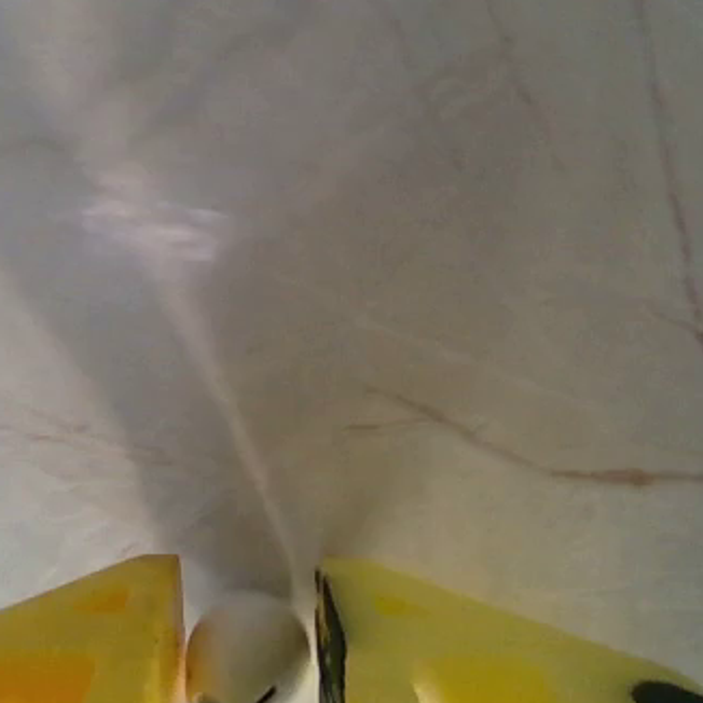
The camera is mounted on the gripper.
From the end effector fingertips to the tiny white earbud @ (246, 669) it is 8 mm.
